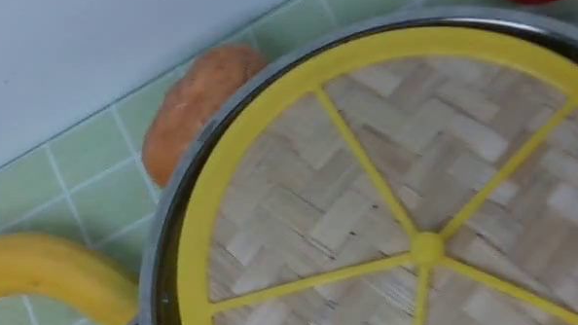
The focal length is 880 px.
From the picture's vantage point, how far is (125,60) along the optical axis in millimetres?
503

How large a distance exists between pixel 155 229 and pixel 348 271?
106 millimetres

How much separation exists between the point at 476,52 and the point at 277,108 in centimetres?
8.9

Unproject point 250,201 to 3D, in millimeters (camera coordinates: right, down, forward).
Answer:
(-17, 17, 385)

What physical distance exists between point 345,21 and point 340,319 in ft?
0.706

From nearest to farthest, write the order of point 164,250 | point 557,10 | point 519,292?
1. point 519,292
2. point 164,250
3. point 557,10

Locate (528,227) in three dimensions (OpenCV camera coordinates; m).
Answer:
(0.096, 0.026, 0.355)

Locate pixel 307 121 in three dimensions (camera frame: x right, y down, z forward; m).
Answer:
(0.008, -0.018, 0.388)

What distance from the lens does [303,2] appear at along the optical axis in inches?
20.74

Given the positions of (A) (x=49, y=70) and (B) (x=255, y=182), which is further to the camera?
(A) (x=49, y=70)

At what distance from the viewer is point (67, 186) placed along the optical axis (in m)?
0.519

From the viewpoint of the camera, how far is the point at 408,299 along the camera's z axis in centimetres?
35.4

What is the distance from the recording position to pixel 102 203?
511mm

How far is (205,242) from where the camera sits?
38.9 cm

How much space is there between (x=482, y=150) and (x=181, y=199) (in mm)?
142

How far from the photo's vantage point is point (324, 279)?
36.2cm

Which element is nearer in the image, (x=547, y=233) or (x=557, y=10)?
(x=547, y=233)

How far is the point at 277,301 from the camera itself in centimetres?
36.9

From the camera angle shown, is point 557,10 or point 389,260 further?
point 557,10

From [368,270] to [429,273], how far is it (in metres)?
0.025

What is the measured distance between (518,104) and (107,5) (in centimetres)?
21.3

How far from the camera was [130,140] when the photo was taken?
0.521 metres

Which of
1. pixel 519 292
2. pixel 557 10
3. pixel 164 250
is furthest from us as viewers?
pixel 557 10
